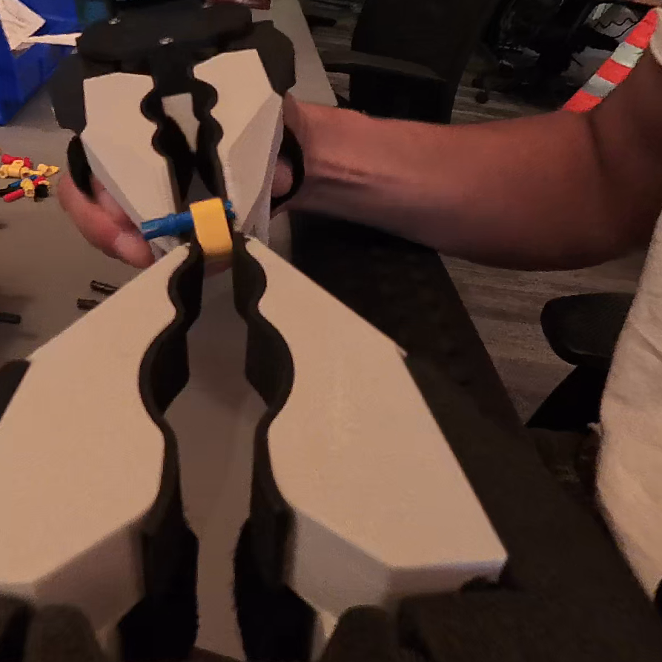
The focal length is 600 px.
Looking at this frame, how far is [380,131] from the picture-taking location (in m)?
0.341

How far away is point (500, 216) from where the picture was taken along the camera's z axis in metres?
0.362

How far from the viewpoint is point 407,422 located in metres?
0.088

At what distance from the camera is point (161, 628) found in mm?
195

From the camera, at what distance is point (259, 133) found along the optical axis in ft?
0.575

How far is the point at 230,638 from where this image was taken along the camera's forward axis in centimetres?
20.1

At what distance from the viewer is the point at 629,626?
6.8cm

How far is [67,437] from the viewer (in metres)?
0.076

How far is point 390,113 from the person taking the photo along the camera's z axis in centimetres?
114.6
